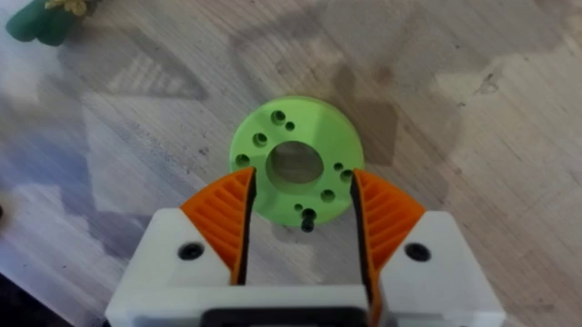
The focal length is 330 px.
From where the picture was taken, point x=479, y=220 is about 24.2 centimetres away.
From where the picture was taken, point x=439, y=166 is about 22.9 centimetres away.
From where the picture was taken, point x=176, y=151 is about 24.5 centimetres away.
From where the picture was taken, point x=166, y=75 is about 22.4 centimetres away.
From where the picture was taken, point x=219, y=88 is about 22.4 centimetres away.
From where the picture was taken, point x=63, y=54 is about 22.6 centimetres away.
